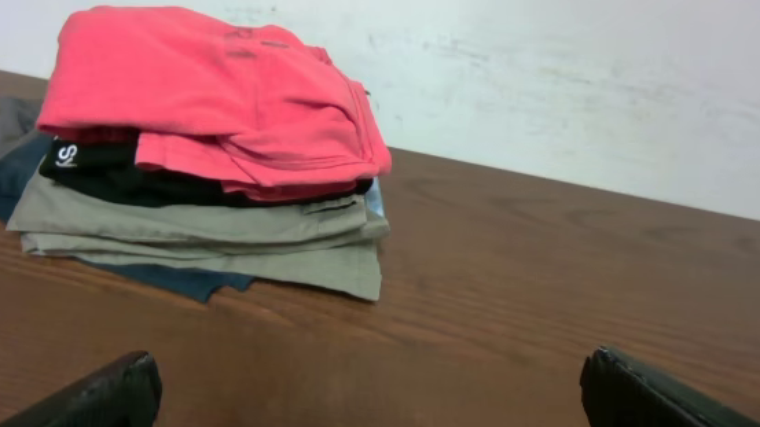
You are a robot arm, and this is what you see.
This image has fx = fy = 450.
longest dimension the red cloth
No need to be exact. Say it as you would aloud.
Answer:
twenty-three centimetres
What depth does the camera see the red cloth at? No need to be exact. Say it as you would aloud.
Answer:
thirty centimetres
